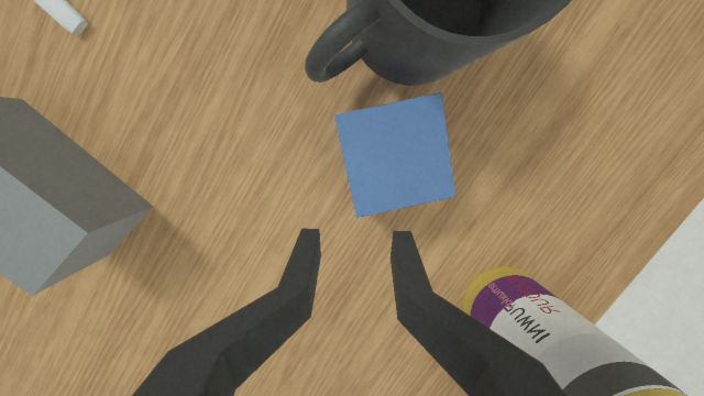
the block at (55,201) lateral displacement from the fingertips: left by 15.7 cm
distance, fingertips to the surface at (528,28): 10.0 cm
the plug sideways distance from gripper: left by 17.7 cm
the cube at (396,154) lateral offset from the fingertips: right by 2.0 cm
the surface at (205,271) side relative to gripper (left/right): left
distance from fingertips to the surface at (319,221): 12.8 cm
